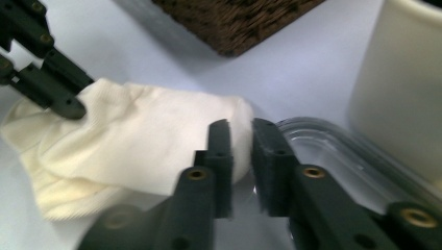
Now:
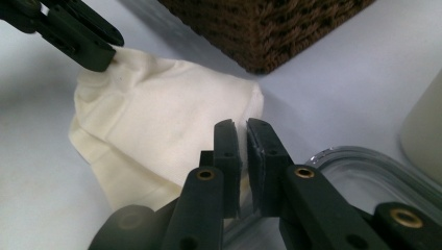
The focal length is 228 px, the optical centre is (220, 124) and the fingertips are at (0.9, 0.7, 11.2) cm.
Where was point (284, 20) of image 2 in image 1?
[248, 4]
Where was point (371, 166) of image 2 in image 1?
[322, 134]
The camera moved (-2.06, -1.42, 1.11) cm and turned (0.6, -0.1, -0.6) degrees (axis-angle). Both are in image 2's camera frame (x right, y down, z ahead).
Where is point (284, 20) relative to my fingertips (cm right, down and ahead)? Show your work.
Same point in image 1: (248, 4)
Lens distortion: small
Without the rotation = (248, 4) rotated by (-0.6, 0.1, 0.6) degrees = (249, 7)
Disparity in x = 249 − 284 = -35 px
Pixels from centre = 249 − 220 = 29 px
Depth = (focal length × move right − pixels from centre × move ahead) ÷ disparity = (228 × (-2.06) − 29 × 1.11) ÷ (-35) = (-469.68 − 32.19) ÷ (-35) = -501.87 ÷ (-35) = 14.3 cm
Right of the camera = (x − centre x) × depth ÷ focal length = (284 − 220) × 14.3 ÷ 228 = 4.0 cm
Down from the camera = (y − centre y) × depth ÷ focal length = (20 − 124) × 14.3 ÷ 228 = -6.5 cm
From the fingertips = (right, down, depth) − fingertips = (4.0, -6.5, 14.3) − (0.9, 0.7, 11.2) = (3.1, -7.2, 3.1) cm
Would closing now pinch that exact spot? no
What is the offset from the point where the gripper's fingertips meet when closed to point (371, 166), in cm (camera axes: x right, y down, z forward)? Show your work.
Same point in image 1: (322, 134)
Lens distortion: small
Without the rotation = (322, 134) rotated by (-0.6, 0.1, 0.6) degrees = (322, 137)
Disparity in x = 322 − 371 = -49 px
Pixels from centre = 322 − 220 = 102 px
Depth = (focal length × move right − pixels from centre × move ahead) ÷ disparity = (228 × (-2.06) − 102 × 1.11) ÷ (-49) = (-469.68 − 113.22) ÷ (-49) = -582.9 ÷ (-49) = 11.9 cm
Right of the camera = (x − centre x) × depth ÷ focal length = (371 − 220) × 11.9 ÷ 228 = 7.9 cm
Down from the camera = (y − centre y) × depth ÷ focal length = (166 − 124) × 11.9 ÷ 228 = 2.2 cm
From the fingertips = (right, down, depth) − fingertips = (7.9, 2.2, 11.9) − (0.9, 0.7, 11.2) = (7.0, 1.5, 0.7) cm
Would closing now pinch that exact spot? no
